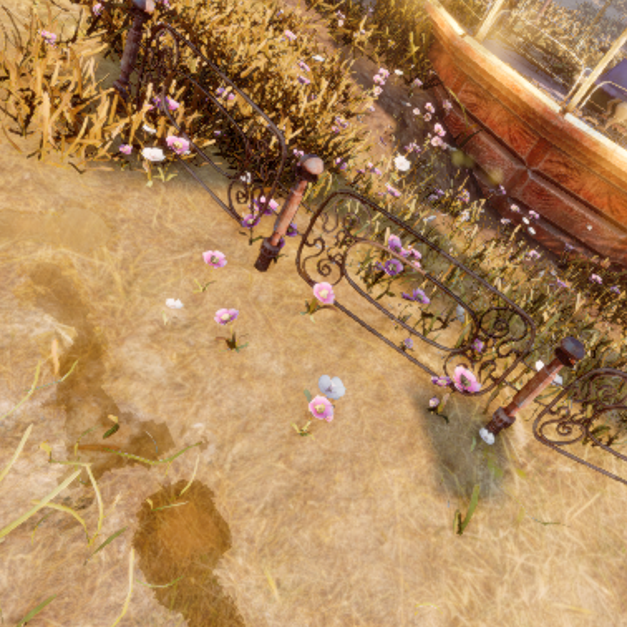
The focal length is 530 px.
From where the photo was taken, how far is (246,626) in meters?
2.43

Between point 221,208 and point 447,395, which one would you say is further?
point 221,208

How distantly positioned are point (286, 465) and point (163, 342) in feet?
3.20

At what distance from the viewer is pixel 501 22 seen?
25.8ft

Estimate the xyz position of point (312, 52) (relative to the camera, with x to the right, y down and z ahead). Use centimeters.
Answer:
(1, -380, 743)

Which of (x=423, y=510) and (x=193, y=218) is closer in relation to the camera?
(x=423, y=510)

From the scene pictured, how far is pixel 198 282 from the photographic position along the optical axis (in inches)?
138

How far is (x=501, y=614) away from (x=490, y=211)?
604cm

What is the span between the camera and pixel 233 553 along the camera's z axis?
2602 mm

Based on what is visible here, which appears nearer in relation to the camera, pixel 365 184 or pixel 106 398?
pixel 106 398

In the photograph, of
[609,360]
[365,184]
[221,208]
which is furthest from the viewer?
[365,184]

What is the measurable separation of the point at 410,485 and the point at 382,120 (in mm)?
5791

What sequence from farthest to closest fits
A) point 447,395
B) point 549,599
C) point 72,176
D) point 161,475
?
point 72,176, point 447,395, point 549,599, point 161,475

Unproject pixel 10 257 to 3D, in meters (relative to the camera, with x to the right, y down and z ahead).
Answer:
(-1.62, -0.33, 3.19)

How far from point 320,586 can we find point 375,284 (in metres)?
2.40

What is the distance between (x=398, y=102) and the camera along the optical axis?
7818 millimetres

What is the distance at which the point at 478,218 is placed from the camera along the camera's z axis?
6938 millimetres

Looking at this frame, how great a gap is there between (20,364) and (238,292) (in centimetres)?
128

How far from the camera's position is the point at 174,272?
360 centimetres

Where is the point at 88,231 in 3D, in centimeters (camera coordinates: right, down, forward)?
(-137, -54, 355)

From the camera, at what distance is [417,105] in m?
7.98

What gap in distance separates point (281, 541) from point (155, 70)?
170 inches

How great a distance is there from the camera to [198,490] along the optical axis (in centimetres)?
274
